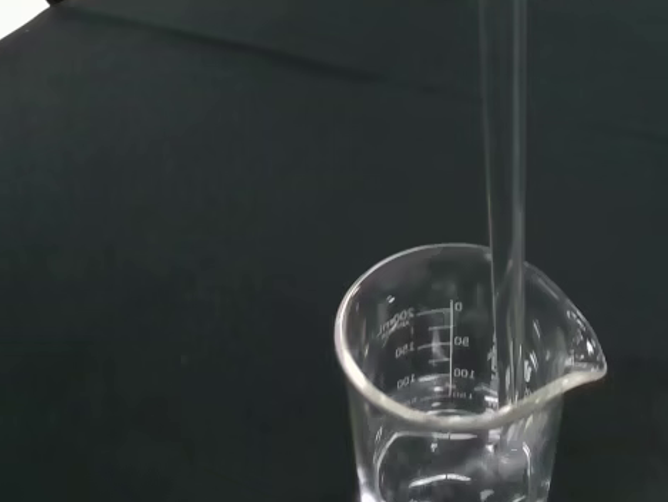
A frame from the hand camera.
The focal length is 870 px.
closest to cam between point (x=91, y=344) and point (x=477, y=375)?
point (x=477, y=375)
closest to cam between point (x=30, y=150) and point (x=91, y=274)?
point (x=91, y=274)
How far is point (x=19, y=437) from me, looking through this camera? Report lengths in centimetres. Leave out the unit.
34.7
